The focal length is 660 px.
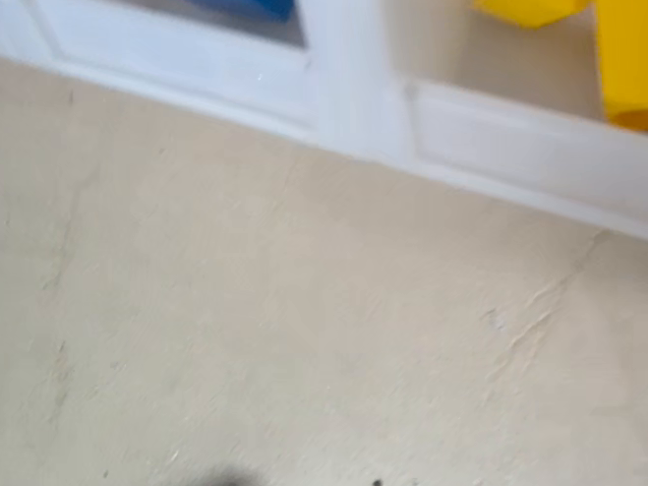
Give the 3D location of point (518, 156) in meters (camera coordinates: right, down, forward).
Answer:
(0.048, -0.020, 0.156)

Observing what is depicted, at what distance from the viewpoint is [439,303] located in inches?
8.17

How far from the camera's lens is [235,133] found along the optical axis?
0.245 m

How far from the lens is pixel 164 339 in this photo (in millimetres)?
255

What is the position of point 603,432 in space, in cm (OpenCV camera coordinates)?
(8.1, 5.2, 18.2)

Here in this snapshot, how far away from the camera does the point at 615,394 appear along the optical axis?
0.181 m

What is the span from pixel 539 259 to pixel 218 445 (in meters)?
0.124

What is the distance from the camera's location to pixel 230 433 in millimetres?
242

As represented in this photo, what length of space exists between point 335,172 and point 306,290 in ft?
0.124

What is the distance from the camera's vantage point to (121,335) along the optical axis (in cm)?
26.4

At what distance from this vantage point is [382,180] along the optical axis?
218mm

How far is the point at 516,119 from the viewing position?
0.151 meters

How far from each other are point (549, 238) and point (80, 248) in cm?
17.2

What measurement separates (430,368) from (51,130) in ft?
0.553

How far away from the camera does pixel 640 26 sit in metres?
0.146

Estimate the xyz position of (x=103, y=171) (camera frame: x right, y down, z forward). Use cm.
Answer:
(-7.5, -2.5, 27.0)

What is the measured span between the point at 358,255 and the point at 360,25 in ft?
0.283
